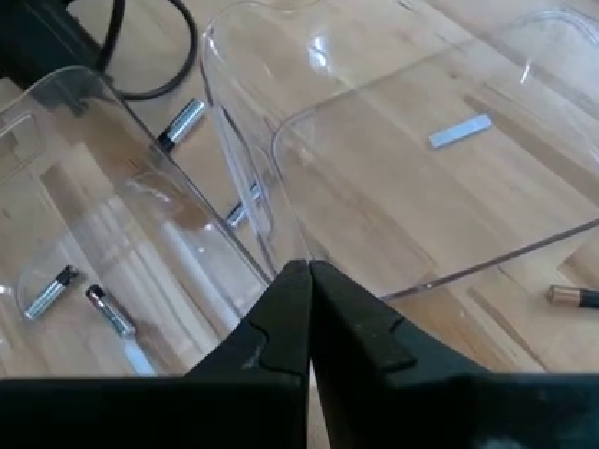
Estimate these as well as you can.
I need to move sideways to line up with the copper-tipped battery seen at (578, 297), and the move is 6 inches to the right.
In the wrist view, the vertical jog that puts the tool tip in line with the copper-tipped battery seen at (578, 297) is 3 inches down.
